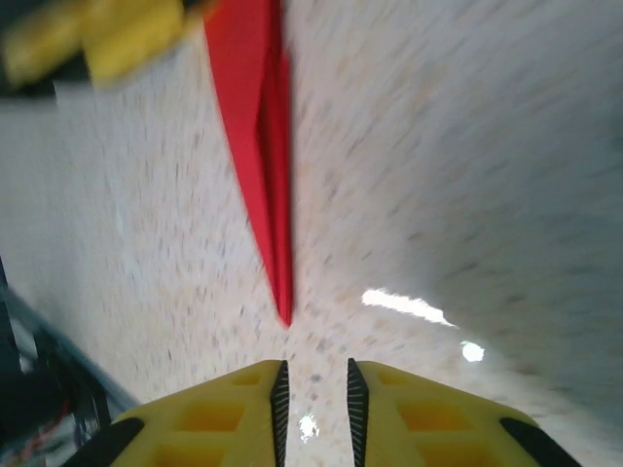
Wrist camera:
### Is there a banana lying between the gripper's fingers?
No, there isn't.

### depth check: the surface at (389,62) vs the spot seen at (263,145), which is farther
In terms of distance to the camera, between the surface at (389,62) and the spot seen at (263,145) the larger belongs to the spot seen at (263,145).

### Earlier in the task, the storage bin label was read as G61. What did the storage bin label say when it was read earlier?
The storage bin label said G61.

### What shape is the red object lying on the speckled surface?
Long, narrow and tapering to a point

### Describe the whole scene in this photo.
A gripper with yellow and black fingers reaches in from the bottom edge over a pale speckled surface. A red pointed object lies on the surface, with a blurry yellow and black object at the upper left. Bright light reflections show on the surface, and dark items are visible beyond its edge at the lower left.

